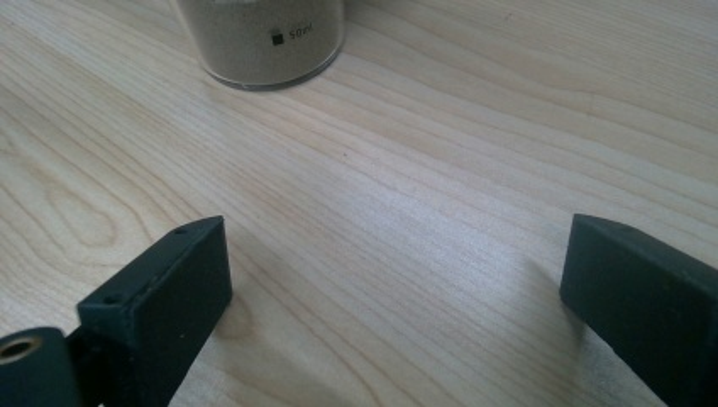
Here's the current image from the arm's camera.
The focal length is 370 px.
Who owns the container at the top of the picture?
Can't tell from the photo.

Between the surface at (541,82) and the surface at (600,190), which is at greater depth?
The surface at (541,82)

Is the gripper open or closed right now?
The gripper is open.

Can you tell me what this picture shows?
Two dark gripper fingers reach over a pale wood-grain surface, with the bottom of a rounded container bearing a small dark square and some lettering near the top edge.

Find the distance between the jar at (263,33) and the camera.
About 14.2cm

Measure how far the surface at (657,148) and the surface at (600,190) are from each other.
About 3.5cm

